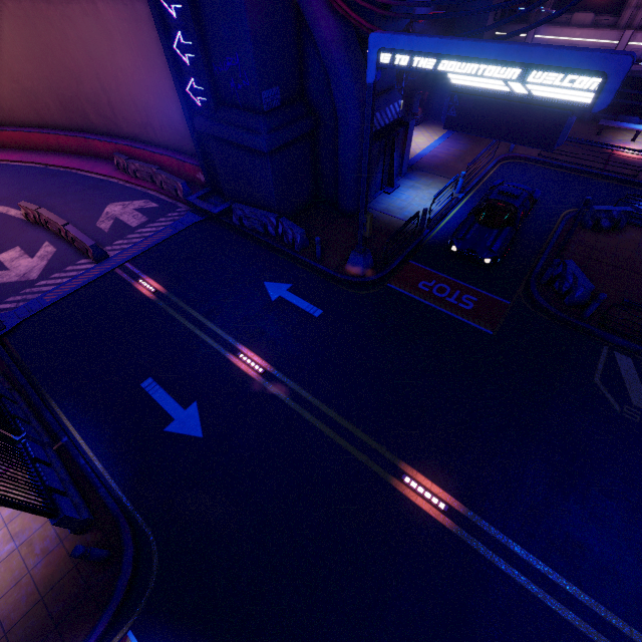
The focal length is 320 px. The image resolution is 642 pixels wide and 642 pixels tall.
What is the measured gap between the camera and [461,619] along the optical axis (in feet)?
21.1

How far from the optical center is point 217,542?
7.44 metres

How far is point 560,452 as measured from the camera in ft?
27.6

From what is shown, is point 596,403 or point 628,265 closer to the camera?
point 596,403

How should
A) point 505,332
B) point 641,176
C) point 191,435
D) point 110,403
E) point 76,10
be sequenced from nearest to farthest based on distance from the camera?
1. point 191,435
2. point 110,403
3. point 505,332
4. point 76,10
5. point 641,176

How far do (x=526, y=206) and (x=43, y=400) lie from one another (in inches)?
737

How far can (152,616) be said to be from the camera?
6652 millimetres

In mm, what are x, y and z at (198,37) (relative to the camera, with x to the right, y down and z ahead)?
(-4483, -10339, 11711)

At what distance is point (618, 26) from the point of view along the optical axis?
18.8 meters

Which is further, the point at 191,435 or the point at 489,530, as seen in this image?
the point at 191,435

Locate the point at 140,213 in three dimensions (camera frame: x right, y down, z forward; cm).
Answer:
(-951, -570, 1695)

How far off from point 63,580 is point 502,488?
10197 millimetres

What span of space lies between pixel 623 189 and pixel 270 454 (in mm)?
21466

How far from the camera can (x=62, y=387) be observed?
10.3 meters

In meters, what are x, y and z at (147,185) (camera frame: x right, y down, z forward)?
(-10.07, -7.91, 18.67)

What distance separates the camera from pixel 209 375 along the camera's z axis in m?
10.3

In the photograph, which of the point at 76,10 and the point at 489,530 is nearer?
the point at 489,530

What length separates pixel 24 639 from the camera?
20.9 feet

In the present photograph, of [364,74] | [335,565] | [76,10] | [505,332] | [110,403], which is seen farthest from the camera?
[76,10]

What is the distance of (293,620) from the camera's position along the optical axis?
21.4 ft

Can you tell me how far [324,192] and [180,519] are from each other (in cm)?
1448

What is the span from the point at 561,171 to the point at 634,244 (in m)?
7.02

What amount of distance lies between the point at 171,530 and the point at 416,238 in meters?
13.4
